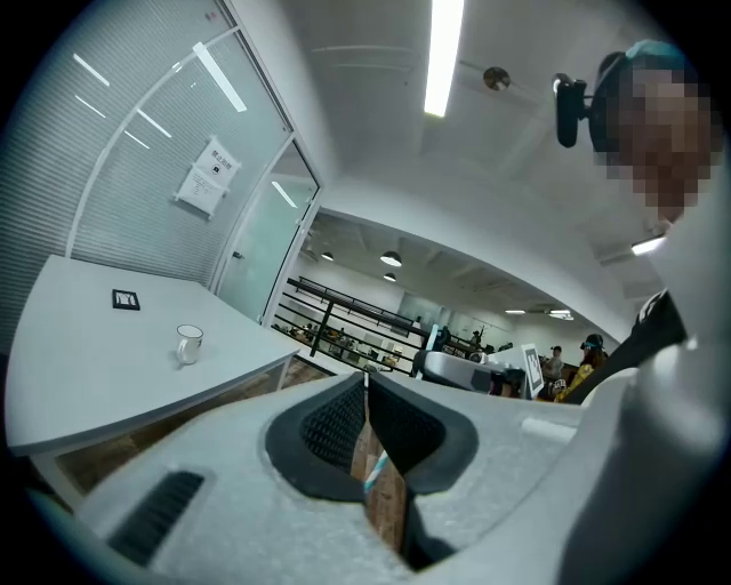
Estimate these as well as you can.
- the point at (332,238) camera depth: 16.2ft.
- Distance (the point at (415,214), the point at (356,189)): 3.1ft.
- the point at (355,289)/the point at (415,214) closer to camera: The point at (415,214).
